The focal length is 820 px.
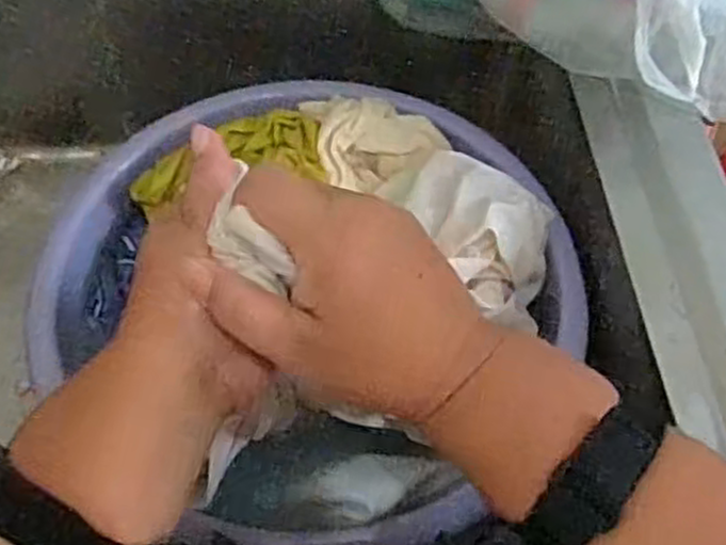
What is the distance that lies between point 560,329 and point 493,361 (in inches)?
7.34

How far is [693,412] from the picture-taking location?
40.3 cm

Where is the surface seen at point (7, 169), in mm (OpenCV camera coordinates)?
(-290, -86, 682)

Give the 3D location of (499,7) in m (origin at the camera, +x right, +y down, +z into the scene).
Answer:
(0.088, -0.169, 0.510)

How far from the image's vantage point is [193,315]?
0.33m

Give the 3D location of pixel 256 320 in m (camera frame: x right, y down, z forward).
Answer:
(-0.040, 0.018, 0.314)

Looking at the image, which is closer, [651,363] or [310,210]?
[310,210]

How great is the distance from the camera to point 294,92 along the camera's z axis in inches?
22.93

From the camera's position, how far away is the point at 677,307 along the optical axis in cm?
42.4

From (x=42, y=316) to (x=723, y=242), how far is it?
1.297 ft

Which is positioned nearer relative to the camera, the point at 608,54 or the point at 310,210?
the point at 310,210

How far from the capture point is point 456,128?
1.879ft

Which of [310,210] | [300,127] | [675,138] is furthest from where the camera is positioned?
[300,127]

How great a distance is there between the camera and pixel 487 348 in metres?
0.32

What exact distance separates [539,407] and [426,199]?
0.696 ft

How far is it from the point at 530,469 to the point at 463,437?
0.090 ft

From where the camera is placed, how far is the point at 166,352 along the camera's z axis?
328 mm

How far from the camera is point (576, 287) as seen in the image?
0.50 m

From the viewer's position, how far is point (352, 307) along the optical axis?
1.023ft

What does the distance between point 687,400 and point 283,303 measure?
0.22 meters

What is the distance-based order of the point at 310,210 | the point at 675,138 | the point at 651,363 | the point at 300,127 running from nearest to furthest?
the point at 310,210, the point at 651,363, the point at 675,138, the point at 300,127

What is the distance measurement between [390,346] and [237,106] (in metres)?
0.31

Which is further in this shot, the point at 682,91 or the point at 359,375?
the point at 682,91
